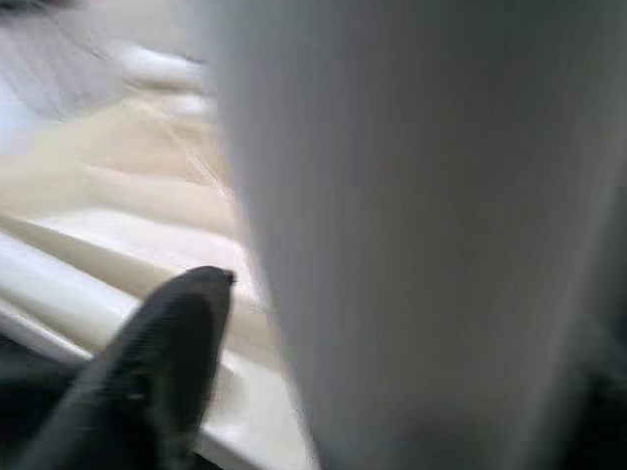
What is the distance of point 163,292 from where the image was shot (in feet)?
0.28

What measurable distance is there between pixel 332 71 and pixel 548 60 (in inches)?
1.13

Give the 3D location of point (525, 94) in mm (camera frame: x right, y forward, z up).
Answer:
(32, 61, 21)

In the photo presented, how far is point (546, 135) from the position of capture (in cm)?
6.2

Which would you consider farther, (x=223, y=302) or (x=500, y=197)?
(x=223, y=302)

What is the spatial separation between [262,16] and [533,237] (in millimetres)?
62

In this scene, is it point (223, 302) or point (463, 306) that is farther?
point (223, 302)

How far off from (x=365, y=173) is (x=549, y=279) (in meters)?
0.03

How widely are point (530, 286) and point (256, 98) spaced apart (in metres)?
0.06

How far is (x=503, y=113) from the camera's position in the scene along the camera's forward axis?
0.06 meters

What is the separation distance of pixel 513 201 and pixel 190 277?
63mm

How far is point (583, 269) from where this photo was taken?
0.07 m

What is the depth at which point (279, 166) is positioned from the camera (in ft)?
0.18

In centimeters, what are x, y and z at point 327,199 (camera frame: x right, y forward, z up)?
(0.2, 5.9, 0.5)

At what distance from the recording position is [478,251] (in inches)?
2.18

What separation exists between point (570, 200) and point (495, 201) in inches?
0.69

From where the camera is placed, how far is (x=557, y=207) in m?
0.07

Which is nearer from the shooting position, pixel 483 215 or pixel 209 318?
pixel 483 215

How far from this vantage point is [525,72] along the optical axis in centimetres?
5.7

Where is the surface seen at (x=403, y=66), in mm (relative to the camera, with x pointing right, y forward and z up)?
(12, 53, 22)

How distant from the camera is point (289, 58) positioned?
0.217ft
